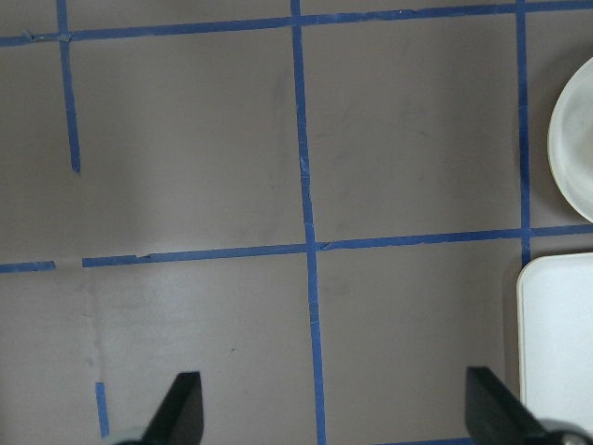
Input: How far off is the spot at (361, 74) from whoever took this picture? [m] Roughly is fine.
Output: 0.46 m
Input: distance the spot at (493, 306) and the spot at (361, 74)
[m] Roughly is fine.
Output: 0.30 m
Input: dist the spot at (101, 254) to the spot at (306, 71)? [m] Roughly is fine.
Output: 0.30 m
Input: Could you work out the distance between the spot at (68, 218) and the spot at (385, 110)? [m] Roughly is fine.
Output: 0.36 m
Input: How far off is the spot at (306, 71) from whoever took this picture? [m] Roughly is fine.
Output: 0.46 m
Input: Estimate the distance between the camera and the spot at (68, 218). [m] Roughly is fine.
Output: 0.48 m
